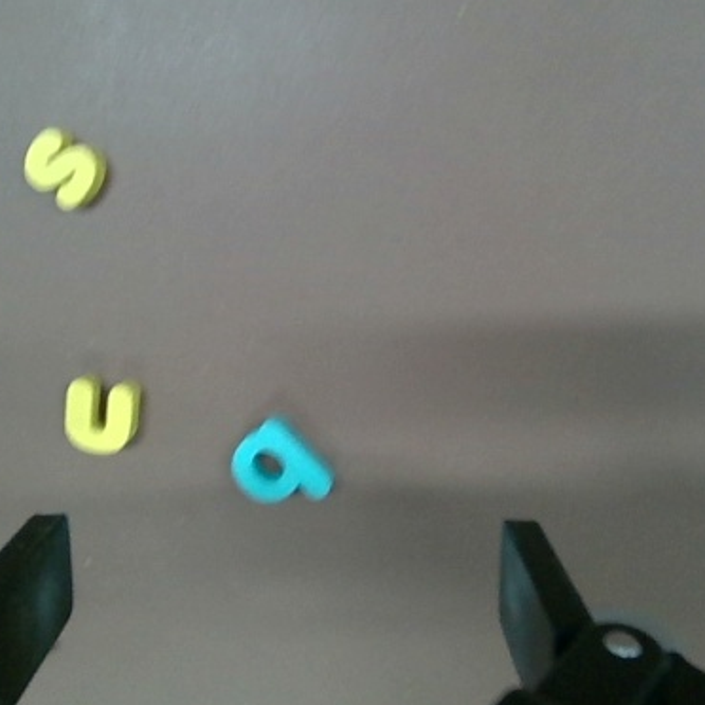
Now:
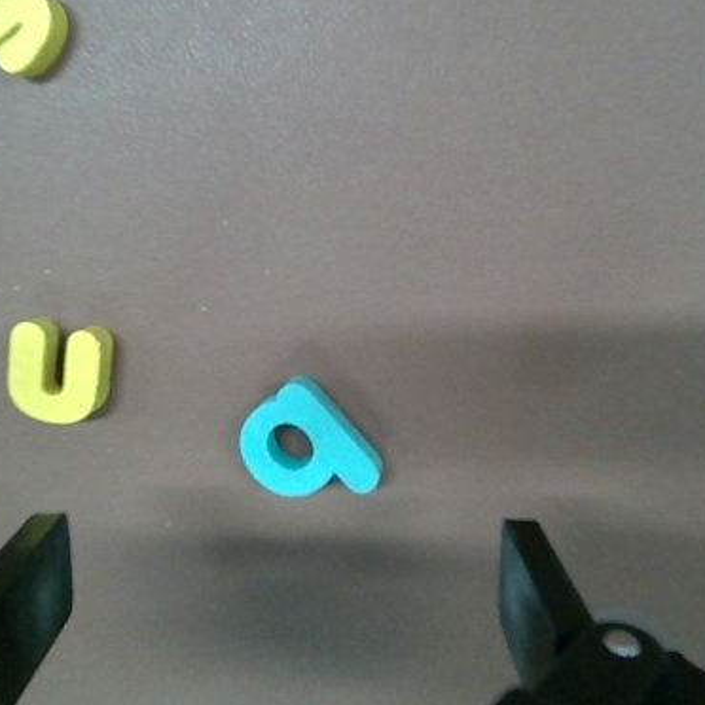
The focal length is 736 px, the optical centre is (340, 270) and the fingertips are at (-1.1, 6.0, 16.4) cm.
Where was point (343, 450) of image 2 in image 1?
[304, 469]
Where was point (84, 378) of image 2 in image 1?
[120, 419]
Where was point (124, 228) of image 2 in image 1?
[148, 311]
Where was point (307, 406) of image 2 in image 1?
[280, 438]
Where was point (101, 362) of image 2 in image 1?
[133, 407]
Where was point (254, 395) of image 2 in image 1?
[242, 429]
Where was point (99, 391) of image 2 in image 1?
[131, 428]
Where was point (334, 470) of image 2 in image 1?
[298, 483]
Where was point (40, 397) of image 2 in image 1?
[89, 434]
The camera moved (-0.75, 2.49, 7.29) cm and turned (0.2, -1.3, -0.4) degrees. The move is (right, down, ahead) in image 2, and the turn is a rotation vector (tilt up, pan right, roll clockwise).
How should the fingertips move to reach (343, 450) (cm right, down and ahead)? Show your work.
Same point in image 1: (304, 469)
Lens distortion: small
With the camera's turn undone = (304, 469) rotated by (-0.2, 1.3, 0.4) degrees = (319, 471)
Disparity in x = 319 - 343 = -24 px
Pixels from centre = 319 - 340 = -21 px
Depth = (focal length × move right - pixels from centre × move ahead) / disparity = (736 × (-0.75) - (-21) × 7.29) / (-24) = (-552 - (-153.09)) / (-24) = -398.91 / (-24) = 16.6 cm
Right of the camera = (x - centre x) × depth / focal length = (343 - 340) × 16.6 / 736 = 0.1 cm
Down from the camera = (y - centre y) × depth / focal length = (450 - 270) × 16.6 / 736 = 4.1 cm
Offset = (right, down, depth) - fingertips = (0.1, 4.1, 16.6) - (-1.1, 6.0, 16.4) = (1.2, -1.9, 0.2) cm
Would the fingertips close on that exact spot? no
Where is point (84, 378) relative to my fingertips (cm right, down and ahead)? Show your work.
Same point in image 1: (120, 419)
Lens distortion: small
With the camera's turn undone = (120, 419) rotated by (-0.2, 1.3, 0.4) degrees = (137, 419)
Disparity in x = 137 - 84 = 53 px
Pixels from centre = 137 - 340 = -203 px
Depth = (focal length × move right - pixels from centre × move ahead) / disparity = (736 × (-0.75) - (-203) × 7.29) / 53 = (-552 - (-1479.87)) / 53 = 927.87 / 53 = 17.5 cm
Right of the camera = (x - centre x) × depth / focal length = (84 - 340) × 17.5 / 736 = -6.1 cm
Down from the camera = (y - centre y) × depth / focal length = (378 - 270) × 17.5 / 736 = 2.6 cm
Offset = (right, down, depth) - fingertips = (-6.1, 2.6, 17.5) - (-1.1, 6.0, 16.4) = (-5.0, -3.4, 1.1) cm
Would the fingertips close on that exact spot? no
